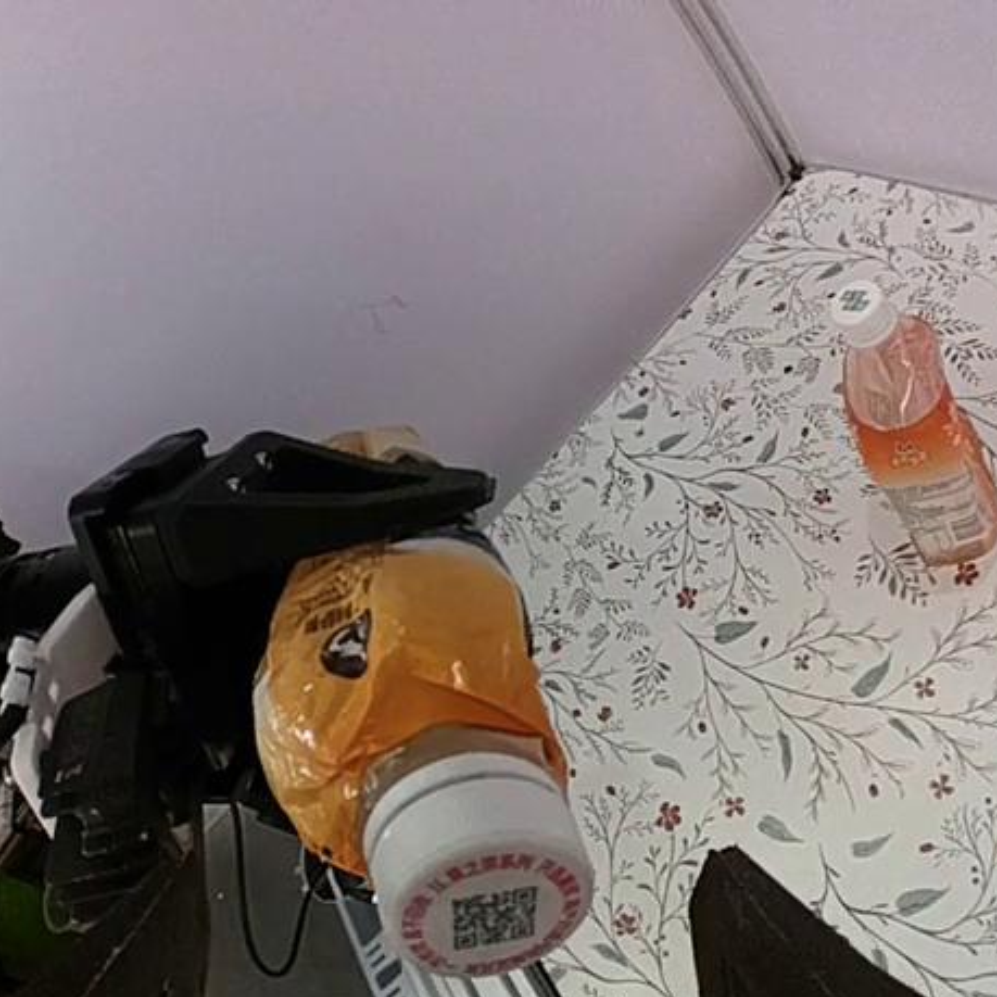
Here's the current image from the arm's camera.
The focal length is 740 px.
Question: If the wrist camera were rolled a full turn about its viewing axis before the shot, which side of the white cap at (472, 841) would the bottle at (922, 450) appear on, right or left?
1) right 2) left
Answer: 1) right

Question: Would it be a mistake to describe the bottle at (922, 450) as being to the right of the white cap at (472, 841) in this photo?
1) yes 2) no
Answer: 2) no

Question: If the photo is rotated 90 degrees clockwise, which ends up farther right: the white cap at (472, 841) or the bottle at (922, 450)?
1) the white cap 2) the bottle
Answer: 2) the bottle

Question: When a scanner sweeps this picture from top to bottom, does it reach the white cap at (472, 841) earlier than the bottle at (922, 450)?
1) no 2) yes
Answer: 1) no

